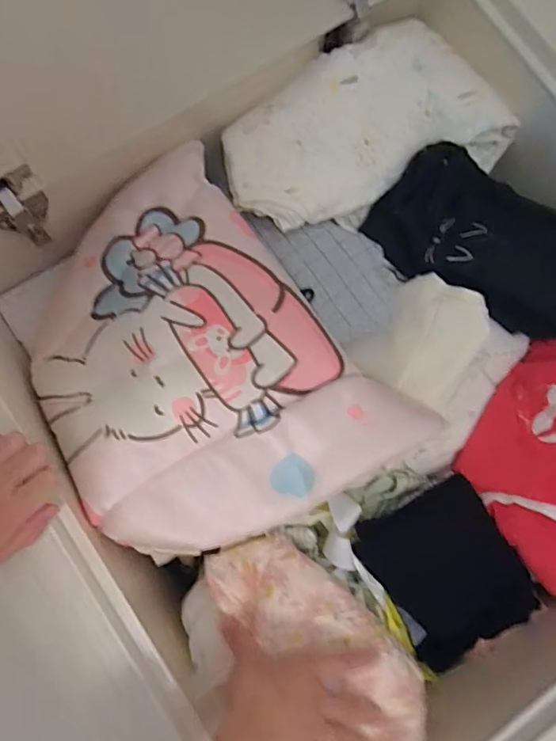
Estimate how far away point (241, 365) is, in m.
0.478
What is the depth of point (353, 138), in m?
0.529
